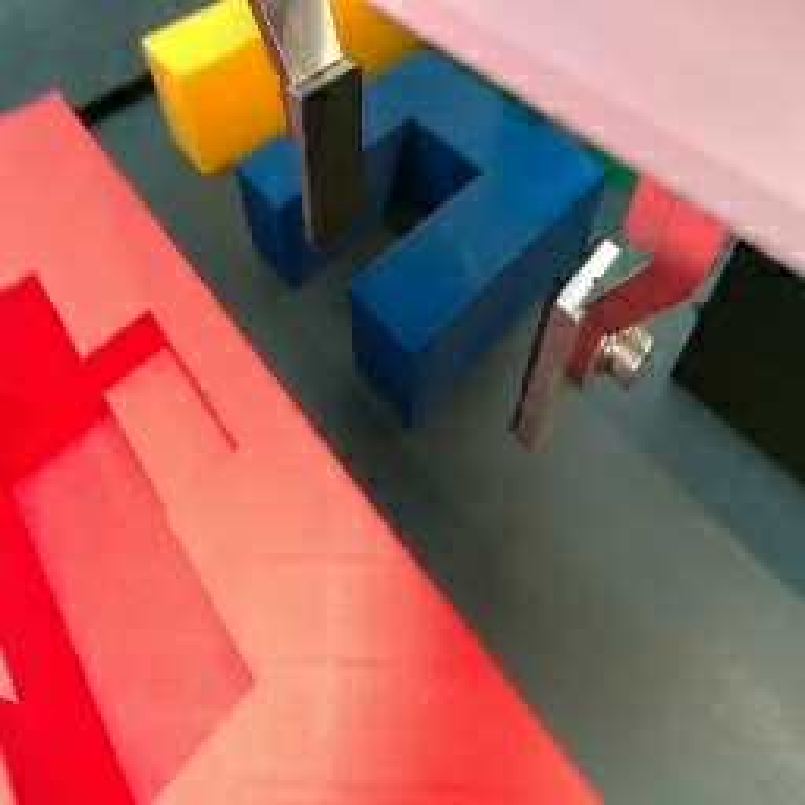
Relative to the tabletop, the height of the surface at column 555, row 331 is two inches.
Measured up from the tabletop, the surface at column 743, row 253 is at two inches.
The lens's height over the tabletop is five inches.
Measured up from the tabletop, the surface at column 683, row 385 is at zero inches.
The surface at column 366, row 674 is two inches above the tabletop.
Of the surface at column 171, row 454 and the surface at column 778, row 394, the surface at column 778, row 394 is lower.
